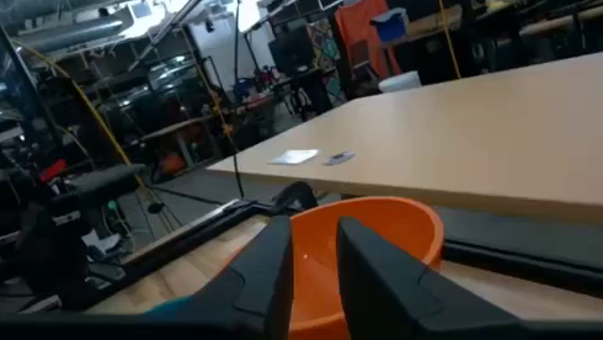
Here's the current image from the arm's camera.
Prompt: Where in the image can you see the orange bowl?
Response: column 401, row 226

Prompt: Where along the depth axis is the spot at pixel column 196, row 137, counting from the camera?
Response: Approx. 4.55 m

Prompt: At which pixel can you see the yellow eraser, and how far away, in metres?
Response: I don't see the yellow eraser anywhere in the frame.

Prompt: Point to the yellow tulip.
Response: The camera can't see the yellow tulip from here.

